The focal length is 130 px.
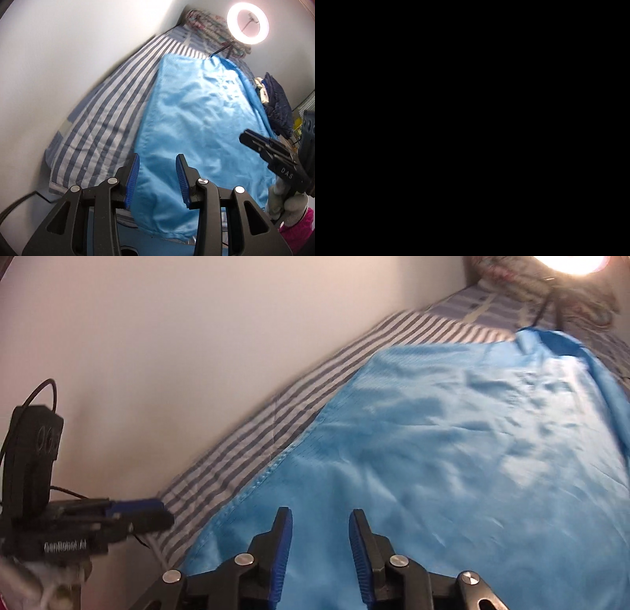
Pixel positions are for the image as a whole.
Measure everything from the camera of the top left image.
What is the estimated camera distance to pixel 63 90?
0.16 m

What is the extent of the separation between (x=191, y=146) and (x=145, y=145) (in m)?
0.10

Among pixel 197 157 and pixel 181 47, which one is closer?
pixel 197 157

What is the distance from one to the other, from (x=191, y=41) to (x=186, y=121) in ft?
2.50

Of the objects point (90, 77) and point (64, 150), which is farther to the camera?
point (90, 77)

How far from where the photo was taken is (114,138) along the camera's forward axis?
0.713 feet

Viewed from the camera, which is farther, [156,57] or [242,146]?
[156,57]

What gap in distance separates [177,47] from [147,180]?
58.0cm

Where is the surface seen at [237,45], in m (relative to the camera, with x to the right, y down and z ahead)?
(0.780, -0.796, 0.844)

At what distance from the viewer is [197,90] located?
34.7 cm

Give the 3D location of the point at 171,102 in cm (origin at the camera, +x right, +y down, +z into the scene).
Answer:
(3.2, -5.8, 28.4)

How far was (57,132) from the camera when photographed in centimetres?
18.1

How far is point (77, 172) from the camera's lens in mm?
163

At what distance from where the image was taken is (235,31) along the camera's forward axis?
0.44m

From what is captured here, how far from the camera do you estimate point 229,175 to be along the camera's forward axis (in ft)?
0.83

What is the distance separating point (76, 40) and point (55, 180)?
0.22 metres

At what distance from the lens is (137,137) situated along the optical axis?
0.22m
